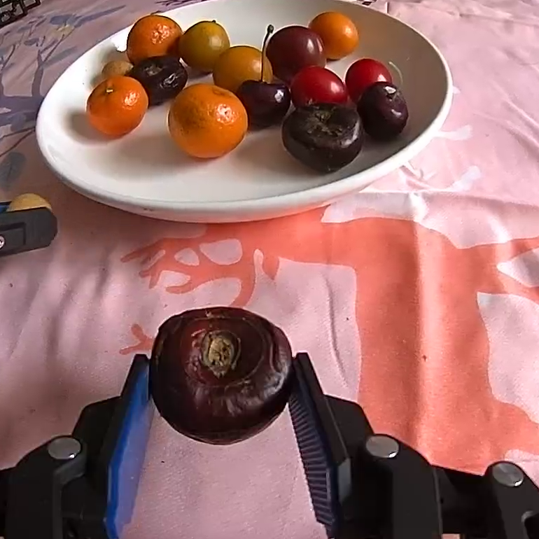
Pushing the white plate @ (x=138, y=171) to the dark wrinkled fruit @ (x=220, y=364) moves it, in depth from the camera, closer
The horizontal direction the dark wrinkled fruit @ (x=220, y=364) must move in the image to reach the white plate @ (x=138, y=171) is left.
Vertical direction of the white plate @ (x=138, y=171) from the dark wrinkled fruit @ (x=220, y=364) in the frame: up
